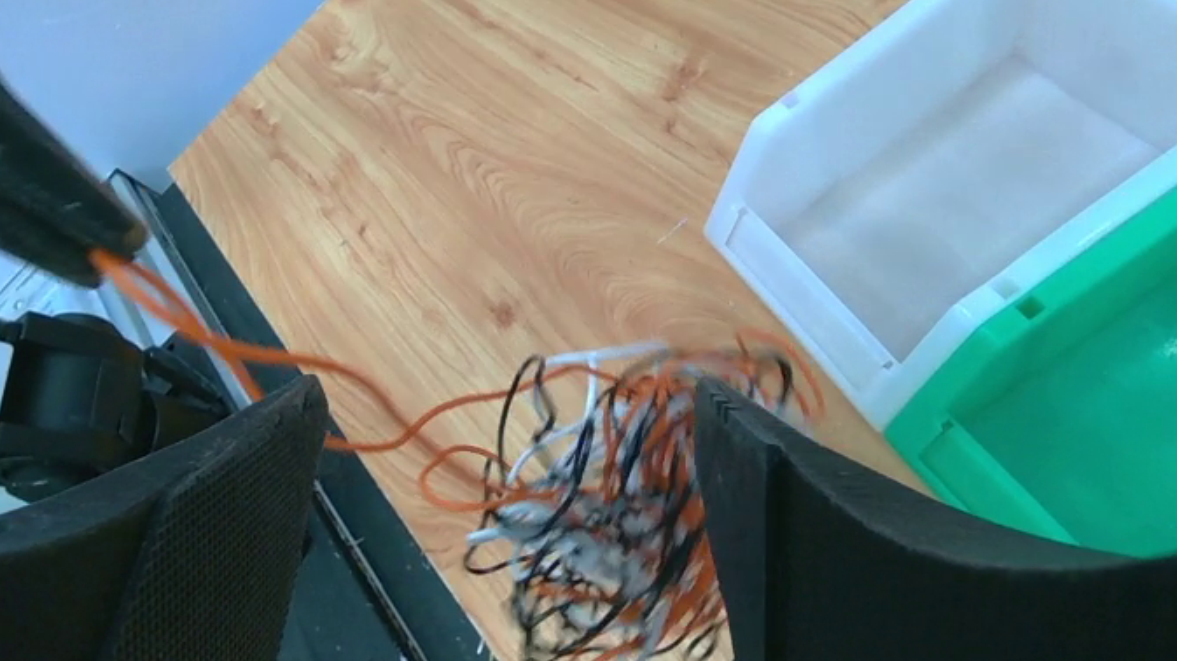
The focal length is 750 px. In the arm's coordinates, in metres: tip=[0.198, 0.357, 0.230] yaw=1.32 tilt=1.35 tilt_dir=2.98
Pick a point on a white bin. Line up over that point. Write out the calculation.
White bin: at (1064, 76)
Spot straight below the gripper: (723, 551)
Gap right in the image ≈ 0.177 m
Gap up in the image ≈ 0.191 m
Image right, in the arm's axes = (cos(yaw), sin(yaw)) = (cos(1.32), sin(1.32)) = (0.248, 0.969)
Image up, in the arm's axes = (-sin(yaw), cos(yaw)) = (-0.969, 0.248)
Move = gap right · image right + gap up · image up = 0.177 · (0.248, 0.969) + 0.191 · (-0.969, 0.248) = (-0.141, 0.219) m
Target = tip + move = (0.198, 0.357) + (-0.141, 0.219) = (0.057, 0.576) m
Length of the move = √((-0.141)² + 0.219²) = 0.260 m
Lined up to begin with (within 0.02 m)? 0.260 ≥ 0.02, so no
